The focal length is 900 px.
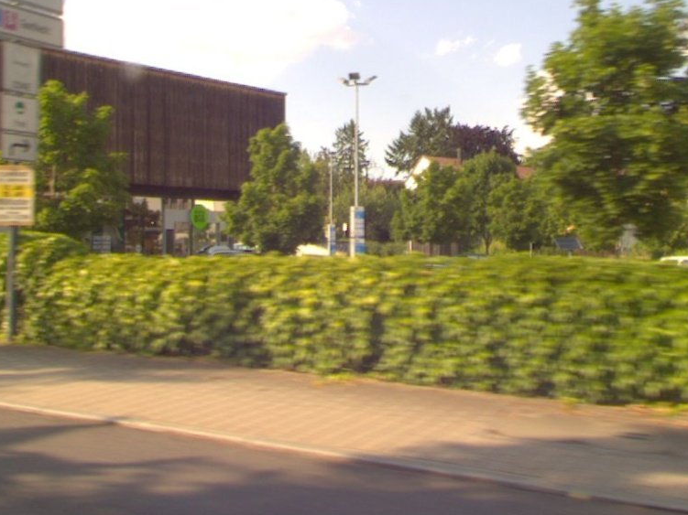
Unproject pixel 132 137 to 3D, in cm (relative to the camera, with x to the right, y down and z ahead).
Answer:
(-988, -540, 4157)

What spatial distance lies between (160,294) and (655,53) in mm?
8812

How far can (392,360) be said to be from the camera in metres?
8.28

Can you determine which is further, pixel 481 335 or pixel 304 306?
pixel 304 306

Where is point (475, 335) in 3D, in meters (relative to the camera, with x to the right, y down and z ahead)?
(1.13, 0.64, 7.75)

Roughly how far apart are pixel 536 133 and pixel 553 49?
4.67 ft

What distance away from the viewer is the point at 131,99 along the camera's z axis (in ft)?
136

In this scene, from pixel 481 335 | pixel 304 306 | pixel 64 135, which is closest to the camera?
pixel 481 335

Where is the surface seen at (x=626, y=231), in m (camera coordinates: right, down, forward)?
(4.82, -0.44, 15.46)

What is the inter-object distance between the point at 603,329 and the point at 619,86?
29.3 feet

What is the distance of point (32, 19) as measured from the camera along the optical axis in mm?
10870

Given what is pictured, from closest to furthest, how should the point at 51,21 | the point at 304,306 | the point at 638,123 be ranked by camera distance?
the point at 304,306 → the point at 51,21 → the point at 638,123

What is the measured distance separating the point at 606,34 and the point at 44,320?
9322 mm

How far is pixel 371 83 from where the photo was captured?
36.7 meters

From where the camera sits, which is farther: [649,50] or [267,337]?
[649,50]

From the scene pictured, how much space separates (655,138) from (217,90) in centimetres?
3451

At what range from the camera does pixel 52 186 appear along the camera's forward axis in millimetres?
25914

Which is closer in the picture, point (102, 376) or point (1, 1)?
point (102, 376)

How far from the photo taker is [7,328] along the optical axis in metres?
11.0

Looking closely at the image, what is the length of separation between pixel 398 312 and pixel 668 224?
26.5 ft

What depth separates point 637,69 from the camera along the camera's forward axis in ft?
46.4

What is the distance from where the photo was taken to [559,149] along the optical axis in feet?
48.4

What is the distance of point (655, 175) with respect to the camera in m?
13.9
